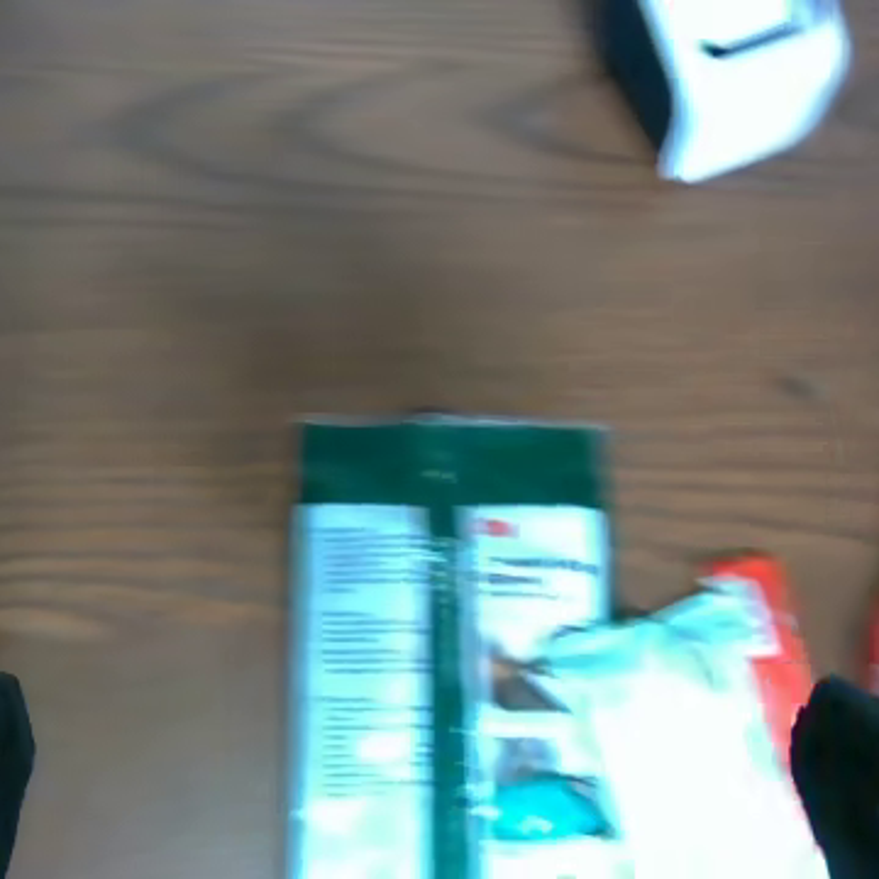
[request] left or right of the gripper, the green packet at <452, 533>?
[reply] right
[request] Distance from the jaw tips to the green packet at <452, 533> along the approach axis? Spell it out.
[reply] two hundred twenty-one millimetres
